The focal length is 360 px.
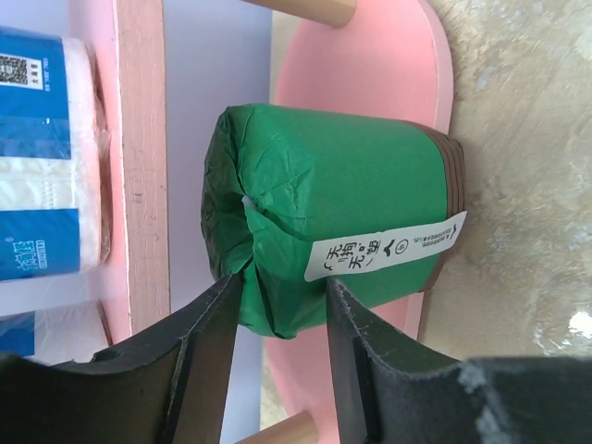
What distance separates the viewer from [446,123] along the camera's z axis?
0.21 meters

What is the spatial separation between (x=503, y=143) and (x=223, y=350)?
0.19m

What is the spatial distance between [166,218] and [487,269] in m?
0.19

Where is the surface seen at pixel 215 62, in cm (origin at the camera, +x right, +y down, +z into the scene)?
(-9.3, -17.5, 38.7)

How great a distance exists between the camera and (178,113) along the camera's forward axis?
1.235 feet

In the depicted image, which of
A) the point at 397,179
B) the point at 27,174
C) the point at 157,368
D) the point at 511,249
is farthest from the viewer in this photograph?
the point at 511,249

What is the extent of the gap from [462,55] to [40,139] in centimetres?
22.4

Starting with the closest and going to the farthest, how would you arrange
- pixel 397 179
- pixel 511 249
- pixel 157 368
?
pixel 157 368 < pixel 397 179 < pixel 511 249

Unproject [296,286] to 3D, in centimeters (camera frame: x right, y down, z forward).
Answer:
(-0.2, 2.3, 13.7)

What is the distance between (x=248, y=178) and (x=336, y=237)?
0.04m

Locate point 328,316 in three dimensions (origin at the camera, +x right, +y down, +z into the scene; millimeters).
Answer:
(9, 32, 127)

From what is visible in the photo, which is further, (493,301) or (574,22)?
(493,301)

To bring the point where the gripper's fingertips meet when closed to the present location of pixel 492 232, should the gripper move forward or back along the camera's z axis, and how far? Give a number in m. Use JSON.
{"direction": "forward", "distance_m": 0.065}

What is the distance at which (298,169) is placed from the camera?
0.428 ft

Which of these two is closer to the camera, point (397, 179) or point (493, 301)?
point (397, 179)

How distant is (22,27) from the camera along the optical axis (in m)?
0.30

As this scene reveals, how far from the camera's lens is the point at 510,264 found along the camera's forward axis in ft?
0.68

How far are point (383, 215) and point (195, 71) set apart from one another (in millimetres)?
312

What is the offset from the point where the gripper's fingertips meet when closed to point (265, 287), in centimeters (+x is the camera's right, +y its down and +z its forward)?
(-0.6, 0.0, -0.9)

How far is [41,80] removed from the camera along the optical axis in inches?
4.88

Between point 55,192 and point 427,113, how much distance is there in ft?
0.62

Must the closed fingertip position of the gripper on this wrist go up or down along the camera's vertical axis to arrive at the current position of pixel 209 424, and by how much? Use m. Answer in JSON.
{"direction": "down", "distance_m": 0.029}

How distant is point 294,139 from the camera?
0.440 feet

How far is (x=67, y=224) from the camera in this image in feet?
0.43

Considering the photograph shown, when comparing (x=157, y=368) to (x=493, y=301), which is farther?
(x=493, y=301)

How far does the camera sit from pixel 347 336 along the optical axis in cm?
8.6

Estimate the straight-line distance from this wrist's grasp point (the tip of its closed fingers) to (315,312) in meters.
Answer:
0.02
